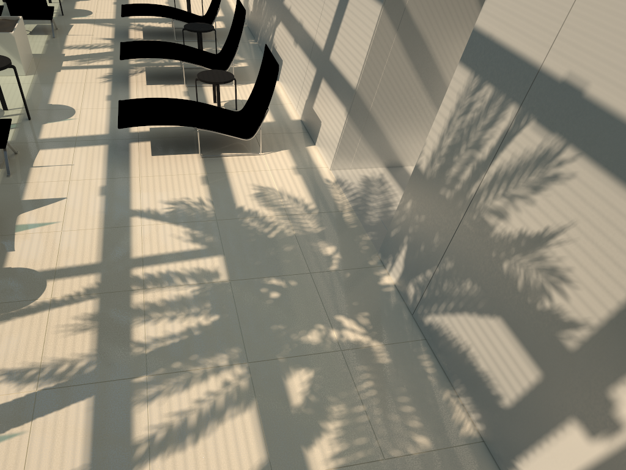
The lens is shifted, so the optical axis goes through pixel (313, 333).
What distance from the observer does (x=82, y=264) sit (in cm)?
531

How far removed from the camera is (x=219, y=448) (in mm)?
3848

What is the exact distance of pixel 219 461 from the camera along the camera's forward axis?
3771 mm

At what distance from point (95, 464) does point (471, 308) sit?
3040mm

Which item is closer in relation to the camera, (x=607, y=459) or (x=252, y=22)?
(x=607, y=459)

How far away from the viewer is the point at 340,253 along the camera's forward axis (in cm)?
574

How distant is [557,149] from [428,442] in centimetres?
222

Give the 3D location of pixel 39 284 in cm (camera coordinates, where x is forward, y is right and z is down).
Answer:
(504, -259, -47)

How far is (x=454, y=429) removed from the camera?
412 cm

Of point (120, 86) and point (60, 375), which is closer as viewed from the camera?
point (60, 375)

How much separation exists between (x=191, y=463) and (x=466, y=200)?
9.78 ft

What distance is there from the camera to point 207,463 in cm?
375

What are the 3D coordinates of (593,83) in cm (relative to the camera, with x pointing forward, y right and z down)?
(326, 171, -153)

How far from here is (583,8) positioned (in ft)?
11.0

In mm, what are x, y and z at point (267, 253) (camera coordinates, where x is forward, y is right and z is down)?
(5650, -483, -854)

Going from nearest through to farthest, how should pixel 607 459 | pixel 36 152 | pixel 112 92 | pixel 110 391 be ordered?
pixel 607 459, pixel 110 391, pixel 36 152, pixel 112 92

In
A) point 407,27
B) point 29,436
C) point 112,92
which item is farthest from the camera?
point 112,92

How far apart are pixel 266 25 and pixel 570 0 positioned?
27.6ft

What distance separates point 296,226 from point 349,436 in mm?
2919

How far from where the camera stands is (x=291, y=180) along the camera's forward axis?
687 centimetres

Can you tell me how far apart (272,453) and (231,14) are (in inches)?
482

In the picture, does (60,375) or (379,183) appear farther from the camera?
(379,183)

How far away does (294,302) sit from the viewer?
5.10 meters
